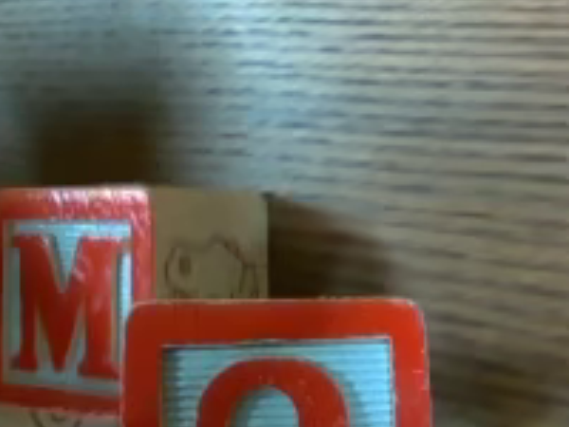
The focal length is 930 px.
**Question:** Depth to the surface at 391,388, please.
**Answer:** 8.6 cm

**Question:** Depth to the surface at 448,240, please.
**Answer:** 13.2 cm

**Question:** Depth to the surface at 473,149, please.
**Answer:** 13.0 cm

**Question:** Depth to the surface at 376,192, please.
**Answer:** 13.7 cm

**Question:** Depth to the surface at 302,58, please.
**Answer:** 14.3 cm

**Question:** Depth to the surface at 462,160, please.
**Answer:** 13.1 cm

